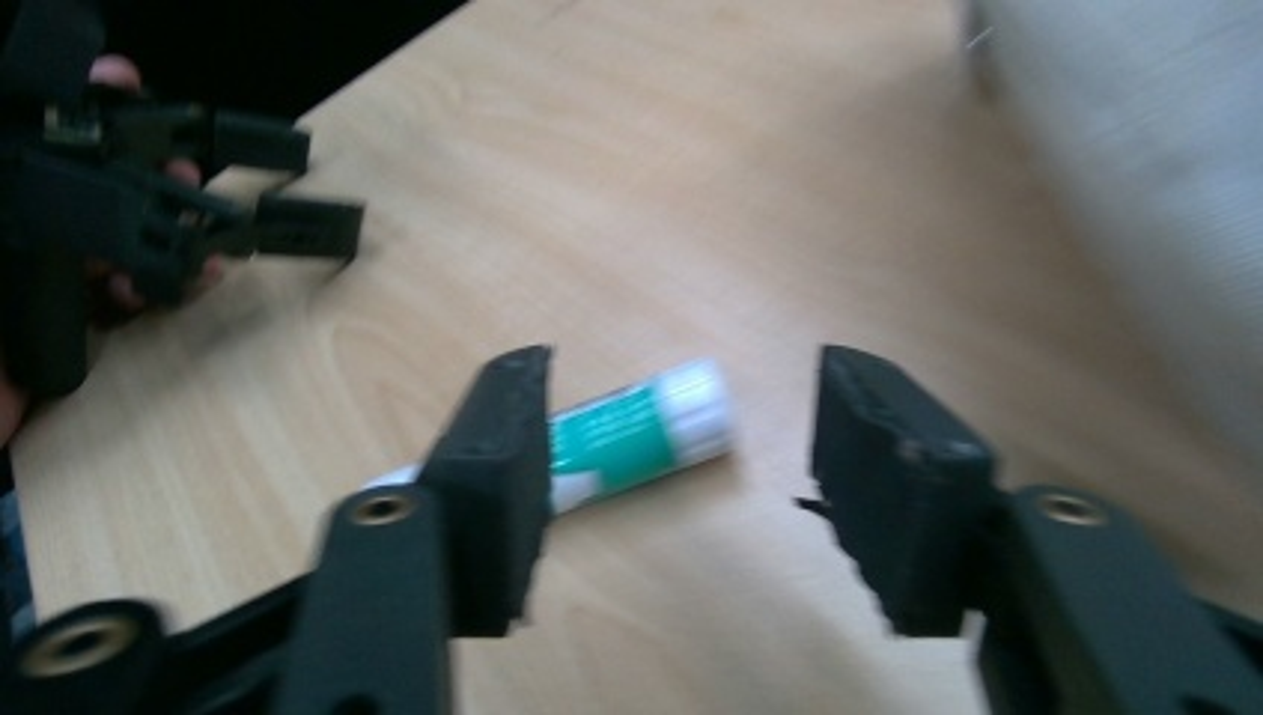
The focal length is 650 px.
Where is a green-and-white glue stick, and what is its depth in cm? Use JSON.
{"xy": [647, 430], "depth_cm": 15.8}
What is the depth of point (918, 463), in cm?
7.1
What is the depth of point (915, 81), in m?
0.239
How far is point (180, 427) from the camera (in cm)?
23.9
